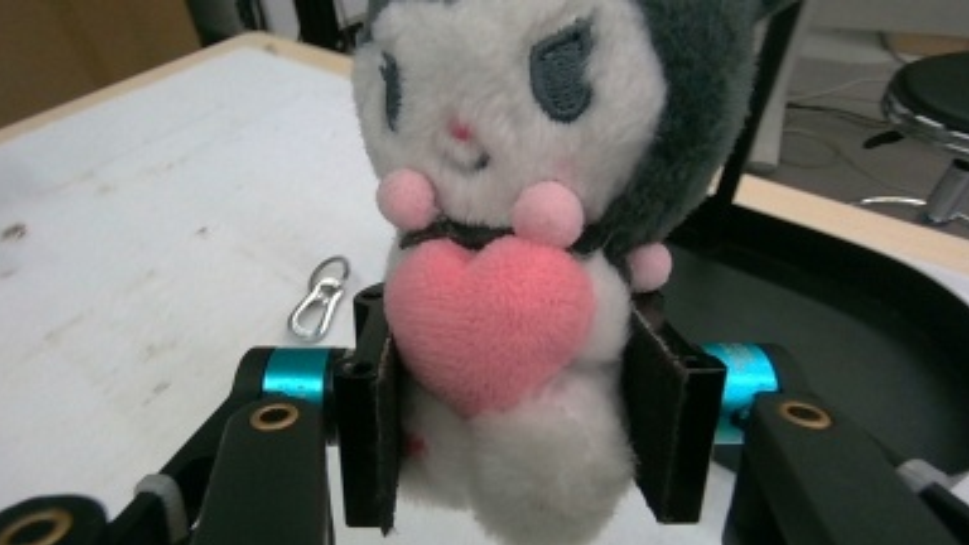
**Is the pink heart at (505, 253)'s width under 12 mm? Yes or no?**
No

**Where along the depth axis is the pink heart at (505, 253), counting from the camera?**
7.8 cm

